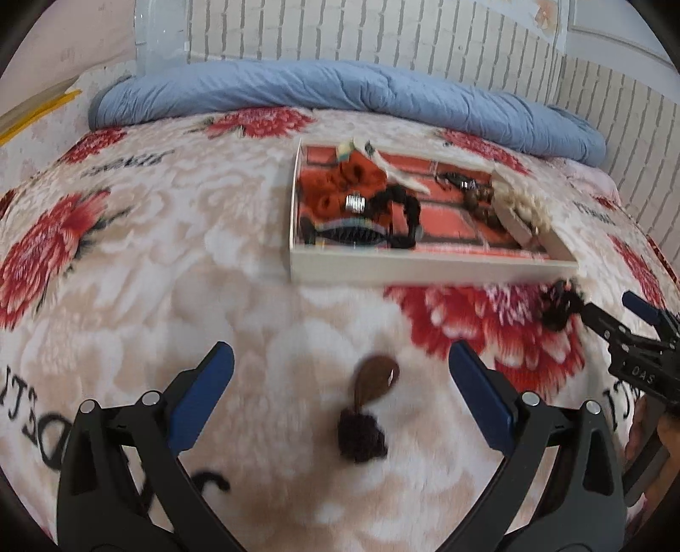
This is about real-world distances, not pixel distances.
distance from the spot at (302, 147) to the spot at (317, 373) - 302mm
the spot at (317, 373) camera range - 150mm
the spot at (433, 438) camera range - 126mm
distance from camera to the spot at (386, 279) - 197mm
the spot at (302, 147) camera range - 338mm
